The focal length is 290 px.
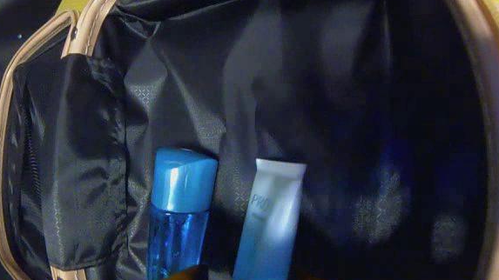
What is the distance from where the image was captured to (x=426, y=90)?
4.29 inches

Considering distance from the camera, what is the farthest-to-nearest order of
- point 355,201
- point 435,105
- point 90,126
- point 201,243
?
point 90,126, point 201,243, point 355,201, point 435,105

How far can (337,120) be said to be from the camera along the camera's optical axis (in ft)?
0.45

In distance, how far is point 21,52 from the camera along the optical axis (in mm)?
268

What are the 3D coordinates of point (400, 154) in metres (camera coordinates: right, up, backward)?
(0.071, -0.007, -0.118)

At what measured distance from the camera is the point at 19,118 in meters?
0.27

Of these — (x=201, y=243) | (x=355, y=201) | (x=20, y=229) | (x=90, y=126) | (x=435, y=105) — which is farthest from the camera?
(x=20, y=229)

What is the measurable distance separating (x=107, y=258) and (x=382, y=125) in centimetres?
20.3

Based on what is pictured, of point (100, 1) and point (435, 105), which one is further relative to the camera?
point (100, 1)

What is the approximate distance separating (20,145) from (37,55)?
13.4 centimetres

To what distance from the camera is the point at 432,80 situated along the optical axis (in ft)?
0.35

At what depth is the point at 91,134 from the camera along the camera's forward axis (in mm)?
174

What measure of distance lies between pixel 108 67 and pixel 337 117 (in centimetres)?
17.4

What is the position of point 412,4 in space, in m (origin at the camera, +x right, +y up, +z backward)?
(0.083, 0.079, -0.109)

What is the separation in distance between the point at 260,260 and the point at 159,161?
8.3cm

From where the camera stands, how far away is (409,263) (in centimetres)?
10.4

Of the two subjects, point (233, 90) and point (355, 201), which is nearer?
point (355, 201)

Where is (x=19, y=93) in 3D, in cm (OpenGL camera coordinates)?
(-30.9, 7.7, -27.6)

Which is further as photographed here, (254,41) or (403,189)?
(254,41)

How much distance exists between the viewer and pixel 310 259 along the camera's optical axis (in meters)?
0.13

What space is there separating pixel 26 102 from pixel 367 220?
1.211ft

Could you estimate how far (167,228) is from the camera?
0.471ft

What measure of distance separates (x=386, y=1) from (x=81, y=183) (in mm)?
227
